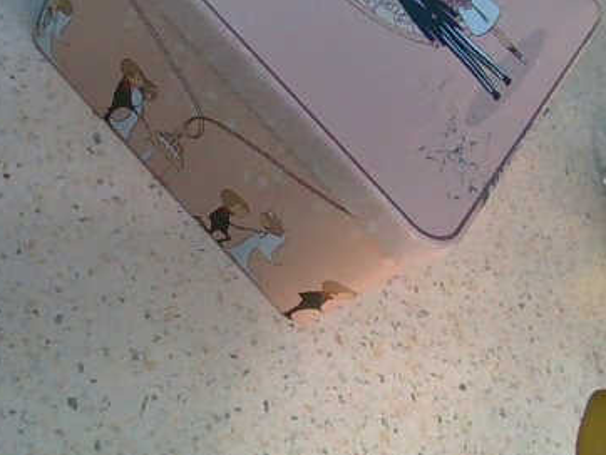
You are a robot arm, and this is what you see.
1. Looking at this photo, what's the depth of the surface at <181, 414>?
0.231 meters.
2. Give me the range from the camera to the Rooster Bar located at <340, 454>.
Rooster Bar not found.
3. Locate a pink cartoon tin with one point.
<345, 2>
